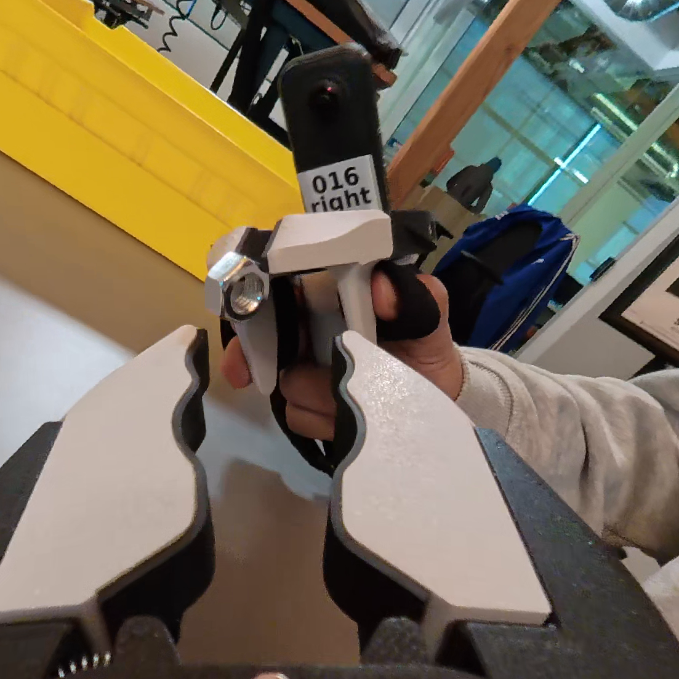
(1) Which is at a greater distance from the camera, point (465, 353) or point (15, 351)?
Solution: point (465, 353)
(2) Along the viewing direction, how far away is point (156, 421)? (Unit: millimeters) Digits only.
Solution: 89
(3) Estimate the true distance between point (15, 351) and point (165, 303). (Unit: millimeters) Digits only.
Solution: 128
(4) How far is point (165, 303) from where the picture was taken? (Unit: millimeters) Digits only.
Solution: 324
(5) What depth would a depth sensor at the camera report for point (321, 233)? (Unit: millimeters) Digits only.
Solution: 141
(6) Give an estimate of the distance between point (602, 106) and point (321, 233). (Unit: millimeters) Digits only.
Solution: 6147
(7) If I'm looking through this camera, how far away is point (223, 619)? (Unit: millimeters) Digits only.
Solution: 169
